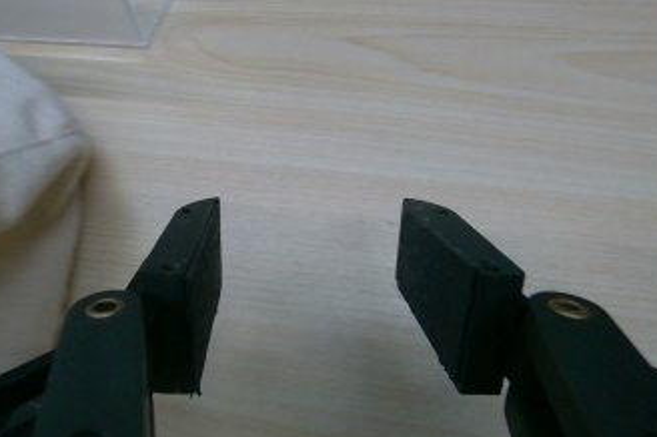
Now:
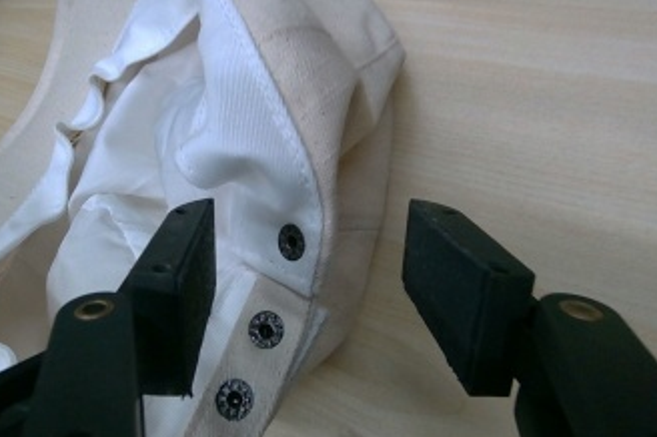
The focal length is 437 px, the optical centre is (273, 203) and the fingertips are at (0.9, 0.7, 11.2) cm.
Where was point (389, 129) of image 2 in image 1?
[72, 233]
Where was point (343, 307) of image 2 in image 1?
out of view
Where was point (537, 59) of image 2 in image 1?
[235, 152]
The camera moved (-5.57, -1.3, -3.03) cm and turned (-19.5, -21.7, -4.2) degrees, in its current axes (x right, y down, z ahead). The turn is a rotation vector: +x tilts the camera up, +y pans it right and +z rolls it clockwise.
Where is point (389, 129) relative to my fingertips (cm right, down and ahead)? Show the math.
In image 1: (72, 233)
Lens distortion: small
Without the rotation = (72, 233) rotated by (19.5, 21.7, 4.2) degrees = (251, 75)
Parallax in x = 251 - 389 = -138 px
Pixels from centre = 251 - 273 = -22 px
Depth = (focal length * move right - pixels from centre * move ahead) / parallax = (437 * (-5.57) - (-22) * (-3.03)) / (-138) = (-2434.09 - 66.66) / (-138) = -2500.75 / (-138) = 18.1 cm
Right of the camera = (x - centre x) * depth / focal length = (389 - 273) * 18.1 / 437 = 4.8 cm
Down from the camera = (y - centre y) * depth / focal length = (129 - 203) * 18.1 / 437 = -3.1 cm
From the fingertips = (right, down, depth) - fingertips = (4.8, -3.1, 18.1) - (0.9, 0.7, 11.2) = (3.9, -3.8, 6.9) cm
If I closed now, would that point be between the fingertips? no
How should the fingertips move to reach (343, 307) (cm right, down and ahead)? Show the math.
In image 1: out of view, so can't triangulate
Depth ≈ 16.1 cm
Right of the camera = (x - centre x) * depth / focal length = (343 - 273) * 16.1 / 437 = 2.6 cm
Down from the camera = (y - centre y) * depth / focal length = (307 - 203) * 16.1 / 437 = 3.8 cm
From the fingertips = (right, down, depth) - fingertips = (2.6, 3.8, 16.1) - (0.9, 0.7, 11.2) = (1.7, 3.1, 4.9) cm
If I closed now, would that point be between the fingertips? no
